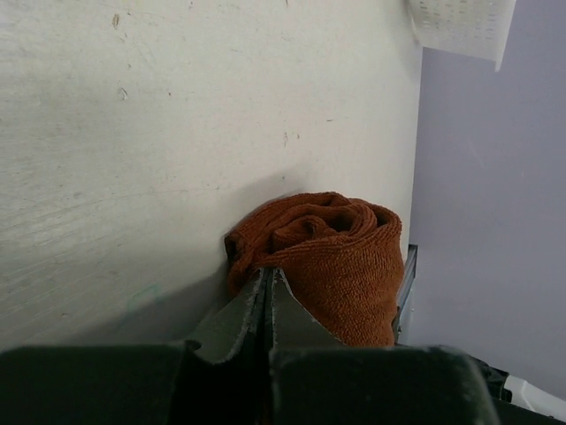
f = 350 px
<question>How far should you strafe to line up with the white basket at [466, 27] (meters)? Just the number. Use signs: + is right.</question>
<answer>+0.208</answer>
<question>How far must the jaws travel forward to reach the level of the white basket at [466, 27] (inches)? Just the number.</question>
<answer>12.8</answer>
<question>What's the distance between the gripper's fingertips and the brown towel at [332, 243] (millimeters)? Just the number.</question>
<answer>30</answer>
